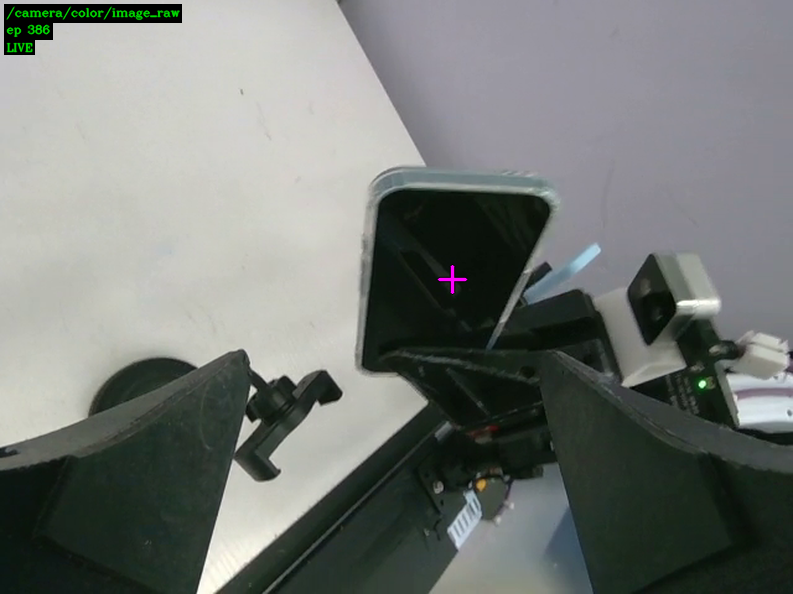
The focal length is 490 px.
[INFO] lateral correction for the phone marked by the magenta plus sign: Right.
